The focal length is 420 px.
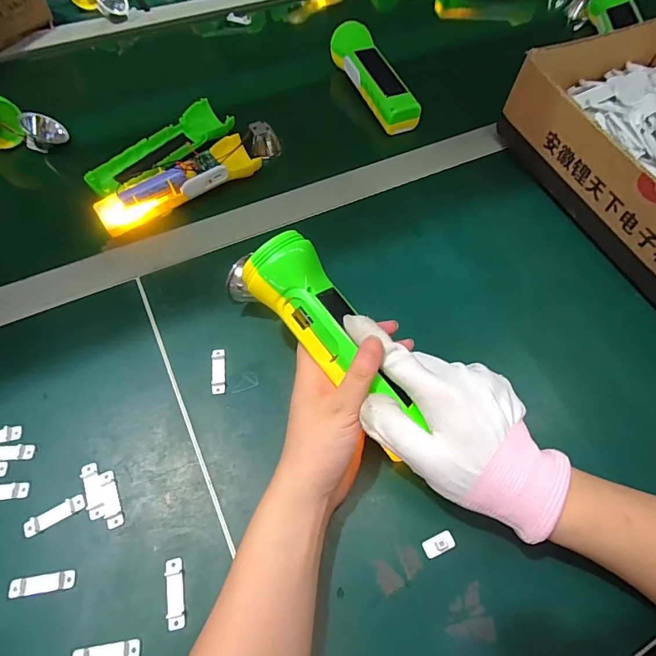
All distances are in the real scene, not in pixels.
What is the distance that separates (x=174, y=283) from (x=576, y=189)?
379 millimetres

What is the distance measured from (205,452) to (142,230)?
239mm

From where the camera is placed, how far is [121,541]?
0.894 feet

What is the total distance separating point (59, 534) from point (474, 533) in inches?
10.60

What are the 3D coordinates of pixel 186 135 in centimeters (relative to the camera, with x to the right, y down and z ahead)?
(-15.8, -21.5, 47.1)

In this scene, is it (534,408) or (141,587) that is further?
(534,408)

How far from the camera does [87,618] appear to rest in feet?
0.831

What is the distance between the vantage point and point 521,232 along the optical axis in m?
0.415

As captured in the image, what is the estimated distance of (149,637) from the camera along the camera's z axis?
24.8cm

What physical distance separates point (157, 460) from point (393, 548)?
0.562 ft

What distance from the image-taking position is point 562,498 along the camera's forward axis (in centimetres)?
23.3

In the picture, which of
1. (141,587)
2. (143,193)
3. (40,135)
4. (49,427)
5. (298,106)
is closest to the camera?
(141,587)

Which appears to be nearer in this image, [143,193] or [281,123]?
[143,193]

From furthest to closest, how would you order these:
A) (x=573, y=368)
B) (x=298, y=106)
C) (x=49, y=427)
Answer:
1. (x=298, y=106)
2. (x=573, y=368)
3. (x=49, y=427)

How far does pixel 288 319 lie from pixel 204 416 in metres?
0.103

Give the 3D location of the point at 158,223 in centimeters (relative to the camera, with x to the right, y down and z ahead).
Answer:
(-17.2, -10.6, 42.8)

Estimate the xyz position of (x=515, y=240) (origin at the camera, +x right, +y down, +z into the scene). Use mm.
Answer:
(183, -85, 410)

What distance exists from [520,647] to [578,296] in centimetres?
27.7

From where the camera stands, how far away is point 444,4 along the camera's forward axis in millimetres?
690

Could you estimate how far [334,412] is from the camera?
0.252 m

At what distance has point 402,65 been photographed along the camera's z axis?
33.95 inches

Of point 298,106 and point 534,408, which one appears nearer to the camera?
point 534,408

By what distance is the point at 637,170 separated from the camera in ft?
1.087
